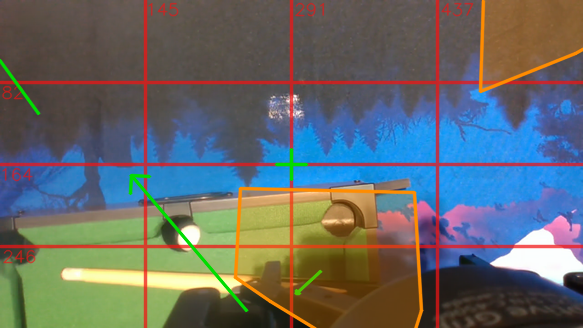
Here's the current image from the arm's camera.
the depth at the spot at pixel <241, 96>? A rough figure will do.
42cm
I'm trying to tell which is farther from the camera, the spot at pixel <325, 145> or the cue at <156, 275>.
the spot at pixel <325, 145>
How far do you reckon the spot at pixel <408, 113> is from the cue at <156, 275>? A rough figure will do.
29cm
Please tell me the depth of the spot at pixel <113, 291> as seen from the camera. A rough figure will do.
37cm
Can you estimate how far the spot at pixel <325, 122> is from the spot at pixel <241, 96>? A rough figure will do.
9cm
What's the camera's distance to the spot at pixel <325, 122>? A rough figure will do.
43cm
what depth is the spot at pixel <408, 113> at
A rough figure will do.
43cm
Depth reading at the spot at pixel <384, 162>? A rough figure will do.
43cm
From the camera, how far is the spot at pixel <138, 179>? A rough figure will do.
43cm
